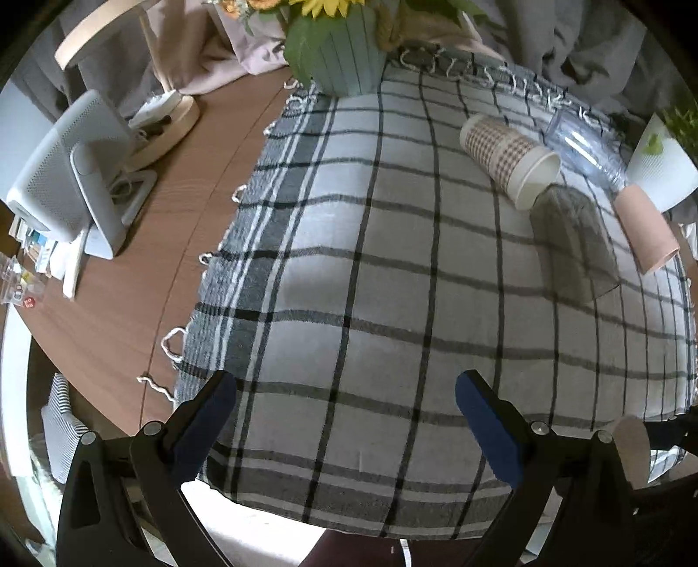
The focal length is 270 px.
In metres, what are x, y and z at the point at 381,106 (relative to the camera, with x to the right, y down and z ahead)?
(0.044, -0.238, 0.273)

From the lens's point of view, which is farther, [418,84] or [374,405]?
[418,84]

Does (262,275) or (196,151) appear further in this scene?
(196,151)

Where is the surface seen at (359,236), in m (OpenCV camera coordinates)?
(0.010, -0.048, 0.210)

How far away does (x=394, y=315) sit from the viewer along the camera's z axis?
188 mm

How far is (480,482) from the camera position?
0.464 feet

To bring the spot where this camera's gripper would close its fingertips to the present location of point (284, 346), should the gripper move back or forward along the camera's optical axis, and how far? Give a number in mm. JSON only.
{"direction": "forward", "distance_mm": 56}

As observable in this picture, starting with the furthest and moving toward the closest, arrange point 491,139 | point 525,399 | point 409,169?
point 409,169
point 491,139
point 525,399

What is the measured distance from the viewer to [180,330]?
0.201 metres

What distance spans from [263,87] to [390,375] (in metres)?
0.463

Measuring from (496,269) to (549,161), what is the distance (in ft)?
0.353

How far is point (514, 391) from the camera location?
161 millimetres

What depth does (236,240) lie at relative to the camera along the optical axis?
0.727 ft

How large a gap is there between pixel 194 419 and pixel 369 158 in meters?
0.254

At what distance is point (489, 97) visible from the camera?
281 millimetres

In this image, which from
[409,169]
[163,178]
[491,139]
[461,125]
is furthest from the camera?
[163,178]

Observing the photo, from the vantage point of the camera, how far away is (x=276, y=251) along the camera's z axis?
212 mm

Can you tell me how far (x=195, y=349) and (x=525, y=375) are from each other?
0.262m

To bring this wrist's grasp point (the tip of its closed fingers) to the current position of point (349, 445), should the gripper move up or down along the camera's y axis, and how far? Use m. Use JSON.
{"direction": "down", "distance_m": 0.066}

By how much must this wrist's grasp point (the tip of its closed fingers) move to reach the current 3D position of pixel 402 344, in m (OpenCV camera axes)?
(0.039, -0.001, 0.051)

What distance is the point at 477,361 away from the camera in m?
0.172

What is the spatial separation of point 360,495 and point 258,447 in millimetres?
80

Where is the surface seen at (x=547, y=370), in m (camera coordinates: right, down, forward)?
(0.160, 0.059, 0.163)

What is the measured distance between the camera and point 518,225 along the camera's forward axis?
0.205m

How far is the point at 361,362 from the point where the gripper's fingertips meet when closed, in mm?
51

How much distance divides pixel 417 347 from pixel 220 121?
1.312 ft

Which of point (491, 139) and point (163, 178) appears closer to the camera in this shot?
point (491, 139)
